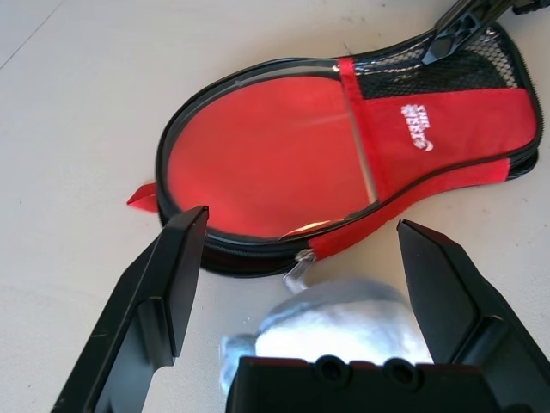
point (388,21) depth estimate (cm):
31.7
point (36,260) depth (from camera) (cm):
26.2
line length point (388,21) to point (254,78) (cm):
14.5
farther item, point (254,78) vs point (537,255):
point (254,78)
